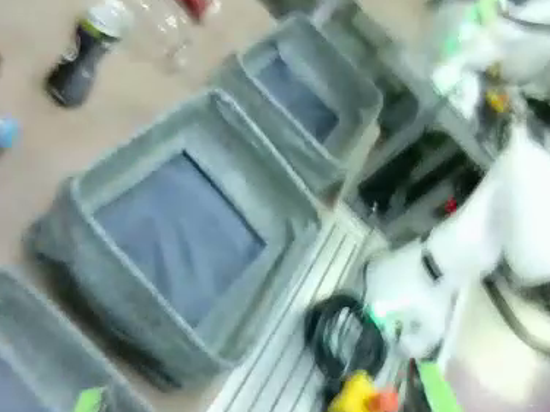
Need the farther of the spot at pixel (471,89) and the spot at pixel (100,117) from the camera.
spot at pixel (471,89)
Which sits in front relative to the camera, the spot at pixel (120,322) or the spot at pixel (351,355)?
spot at pixel (120,322)
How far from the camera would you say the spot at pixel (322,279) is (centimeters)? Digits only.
93.1
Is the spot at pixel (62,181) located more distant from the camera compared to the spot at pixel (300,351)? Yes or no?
No
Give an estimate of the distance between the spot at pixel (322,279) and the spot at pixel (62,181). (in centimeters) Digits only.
52.5
